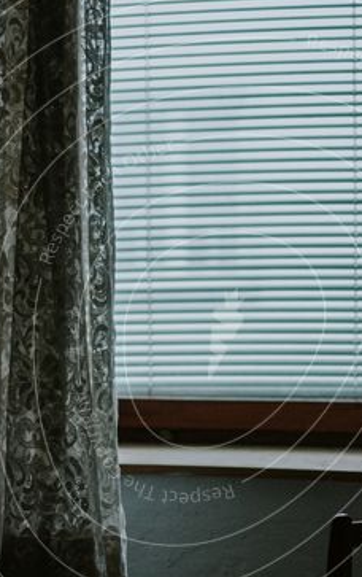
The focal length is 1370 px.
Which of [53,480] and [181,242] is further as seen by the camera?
[181,242]

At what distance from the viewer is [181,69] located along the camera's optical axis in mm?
2631

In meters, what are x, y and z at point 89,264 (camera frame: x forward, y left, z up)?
(2.22, 0.15, 0.04)

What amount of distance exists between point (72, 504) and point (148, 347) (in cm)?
52

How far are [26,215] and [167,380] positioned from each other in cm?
54

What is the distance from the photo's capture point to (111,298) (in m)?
2.23

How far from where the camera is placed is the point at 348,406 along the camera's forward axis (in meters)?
2.52

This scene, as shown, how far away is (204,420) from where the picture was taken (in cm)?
260

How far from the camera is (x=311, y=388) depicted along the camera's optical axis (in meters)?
2.55

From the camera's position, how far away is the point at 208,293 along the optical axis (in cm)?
260

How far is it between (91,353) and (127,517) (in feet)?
1.36

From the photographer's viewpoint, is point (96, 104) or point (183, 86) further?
point (183, 86)

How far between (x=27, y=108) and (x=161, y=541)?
0.80m

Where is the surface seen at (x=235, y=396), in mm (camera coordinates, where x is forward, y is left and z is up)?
(2594, -104, -205)

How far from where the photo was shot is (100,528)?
7.15ft

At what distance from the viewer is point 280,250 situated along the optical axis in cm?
256

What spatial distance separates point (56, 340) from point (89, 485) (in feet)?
0.78

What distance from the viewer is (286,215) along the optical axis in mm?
2558

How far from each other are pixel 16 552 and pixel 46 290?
43 cm

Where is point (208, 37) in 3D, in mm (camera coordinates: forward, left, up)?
(2618, -53, 472)

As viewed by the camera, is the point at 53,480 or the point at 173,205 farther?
the point at 173,205
